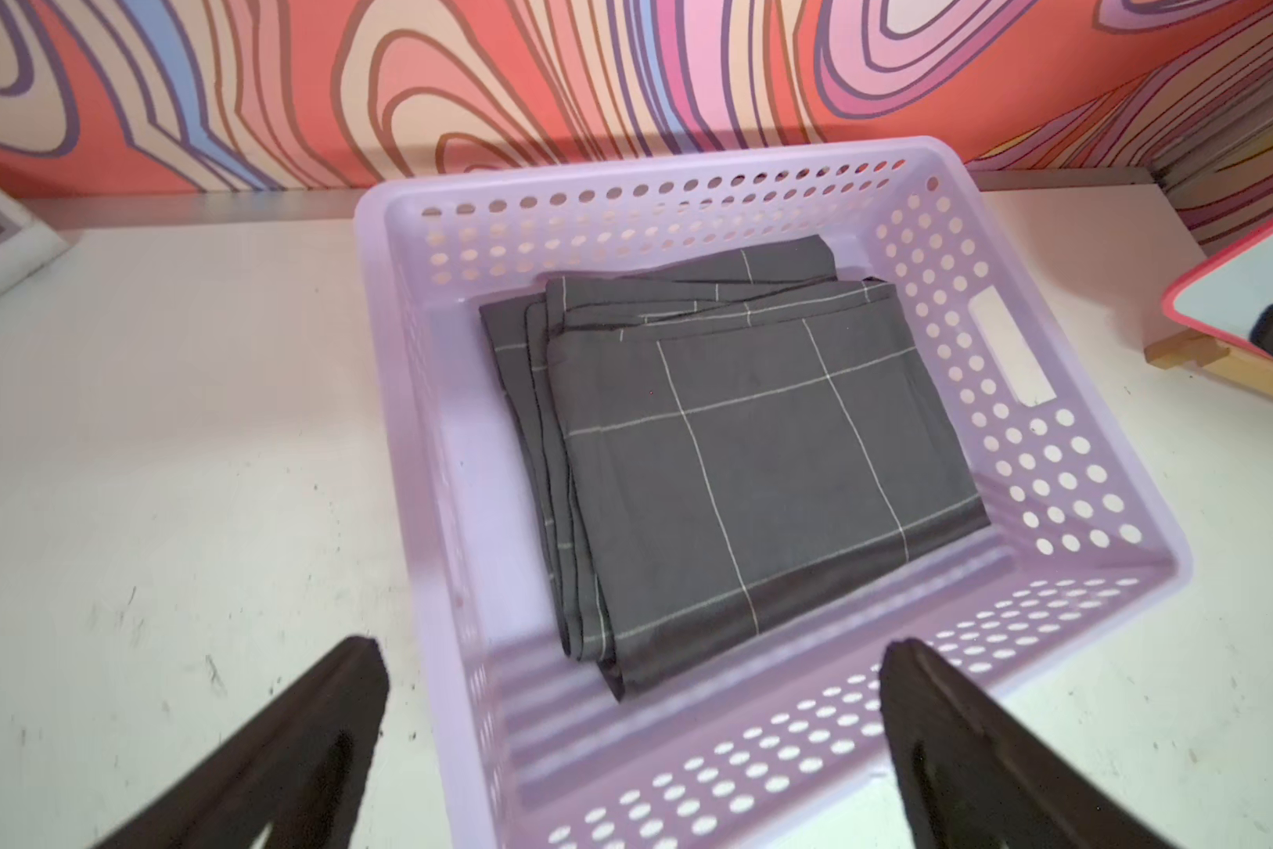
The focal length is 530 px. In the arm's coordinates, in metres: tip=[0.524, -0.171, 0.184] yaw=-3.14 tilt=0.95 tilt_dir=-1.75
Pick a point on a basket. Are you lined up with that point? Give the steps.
Basket: pixel (698, 762)
Going straight down, the gripper lands at: (540, 657)
Gap right in the image ≈ 0.066 m
Gap up in the image ≈ -0.037 m
Image right, in the arm's axes = (cos(yaw), sin(yaw)) = (cos(-3.14), sin(-3.14)) = (-1.000, -0.002)
Image up, in the arm's axes = (-sin(yaw), cos(yaw)) = (0.002, -1.000)
Move = gap right · image right + gap up · image up = 0.066 · (-1.000, -0.002) + (-0.037) · (0.002, -1.000) = (-0.066, 0.037) m
New position = tip + move = (0.524, -0.171) + (-0.066, 0.037) = (0.458, -0.134) m
Length of the move = √((-0.066)² + 0.037²) = 0.076 m
Lined up (within 0.02 m)? 0.076 ≥ 0.02, so no
